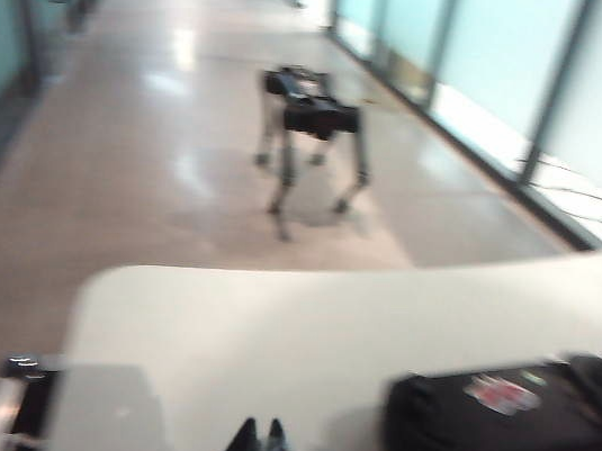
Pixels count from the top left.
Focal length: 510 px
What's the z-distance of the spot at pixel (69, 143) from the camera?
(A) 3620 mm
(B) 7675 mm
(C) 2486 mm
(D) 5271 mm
(C) 2486 mm
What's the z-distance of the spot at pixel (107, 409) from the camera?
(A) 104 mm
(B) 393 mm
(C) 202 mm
(B) 393 mm
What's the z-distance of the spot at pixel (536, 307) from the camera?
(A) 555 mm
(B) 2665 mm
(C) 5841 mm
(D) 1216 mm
(A) 555 mm
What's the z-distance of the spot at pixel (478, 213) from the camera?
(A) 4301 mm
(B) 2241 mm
(B) 2241 mm
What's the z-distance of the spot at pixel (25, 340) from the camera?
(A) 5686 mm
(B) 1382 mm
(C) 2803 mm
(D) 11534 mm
(B) 1382 mm
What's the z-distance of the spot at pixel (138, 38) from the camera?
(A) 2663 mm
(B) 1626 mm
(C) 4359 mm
(C) 4359 mm
